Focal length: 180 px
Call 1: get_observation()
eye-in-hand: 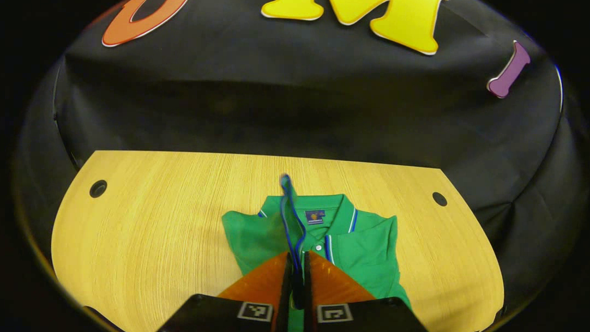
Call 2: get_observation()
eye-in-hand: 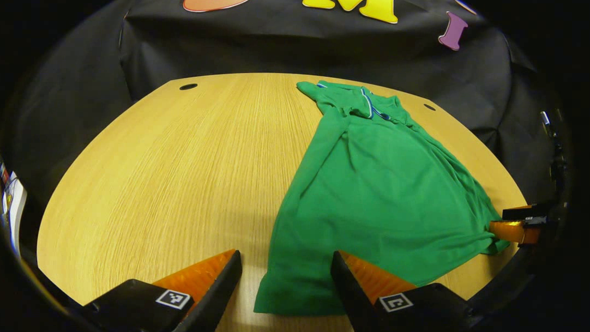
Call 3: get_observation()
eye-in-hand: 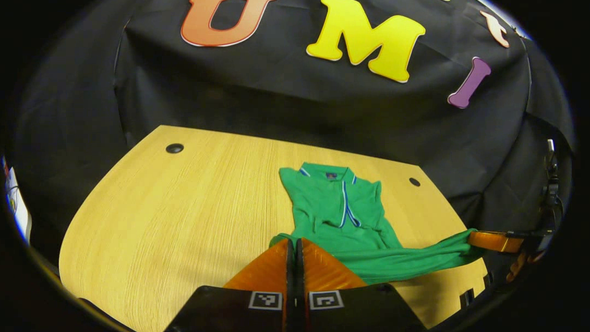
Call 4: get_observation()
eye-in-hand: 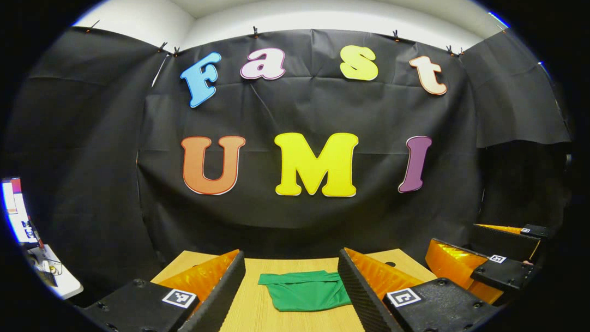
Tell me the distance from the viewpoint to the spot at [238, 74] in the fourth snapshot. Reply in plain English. It's about 27.1 inches away.
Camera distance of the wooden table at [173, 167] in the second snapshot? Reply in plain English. Approximately 7.3 inches.
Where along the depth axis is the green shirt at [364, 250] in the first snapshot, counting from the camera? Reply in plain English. Maybe 8.2 inches.
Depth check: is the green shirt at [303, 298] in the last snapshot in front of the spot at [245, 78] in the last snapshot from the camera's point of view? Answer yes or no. yes
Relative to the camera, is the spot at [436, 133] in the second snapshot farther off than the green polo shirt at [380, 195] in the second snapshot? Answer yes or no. yes
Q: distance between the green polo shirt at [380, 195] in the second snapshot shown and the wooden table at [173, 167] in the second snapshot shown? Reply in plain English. Close to 10.0 inches.
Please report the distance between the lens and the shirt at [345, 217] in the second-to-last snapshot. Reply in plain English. 13.5 inches or so.
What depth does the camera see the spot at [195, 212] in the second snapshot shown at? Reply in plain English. It's roughly 5.9 inches from the lens.
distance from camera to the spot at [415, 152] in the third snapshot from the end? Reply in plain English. 9.1 inches.
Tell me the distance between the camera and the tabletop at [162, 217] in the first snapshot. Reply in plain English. I'd estimate 7.6 inches.
